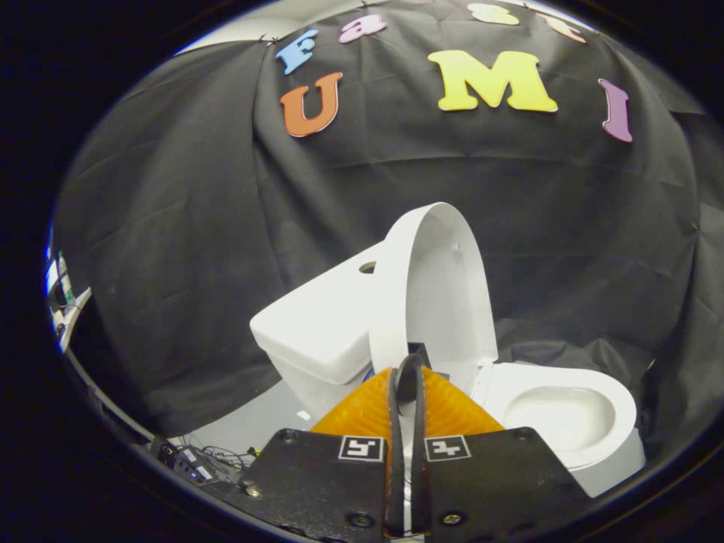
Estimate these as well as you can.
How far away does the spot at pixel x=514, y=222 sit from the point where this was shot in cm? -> From where the picture was taken, the spot at pixel x=514, y=222 is about 71.0 centimetres away.
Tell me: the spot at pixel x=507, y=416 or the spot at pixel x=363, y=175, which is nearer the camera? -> The spot at pixel x=507, y=416 and the spot at pixel x=363, y=175 differ in depth, and the closer of them is the spot at pixel x=507, y=416.
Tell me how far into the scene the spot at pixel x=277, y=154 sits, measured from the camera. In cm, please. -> From the lens, the spot at pixel x=277, y=154 is about 100.8 centimetres away.
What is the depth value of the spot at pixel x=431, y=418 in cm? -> From the viewpoint of this photo, the spot at pixel x=431, y=418 is 8.2 centimetres away.
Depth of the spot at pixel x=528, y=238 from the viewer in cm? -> The camera sees the spot at pixel x=528, y=238 at a depth of 70.9 centimetres.
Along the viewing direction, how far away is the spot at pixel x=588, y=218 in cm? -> Seen from the camera, the spot at pixel x=588, y=218 lies at a depth of 53.9 centimetres.
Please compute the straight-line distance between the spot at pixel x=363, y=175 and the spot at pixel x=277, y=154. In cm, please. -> The spot at pixel x=277, y=154 lies at a distance from the spot at pixel x=363, y=175 of about 48.5 centimetres.
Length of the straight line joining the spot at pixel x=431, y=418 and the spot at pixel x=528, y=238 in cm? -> The segment joining the spot at pixel x=431, y=418 and the spot at pixel x=528, y=238 has a length of 86.4 centimetres.
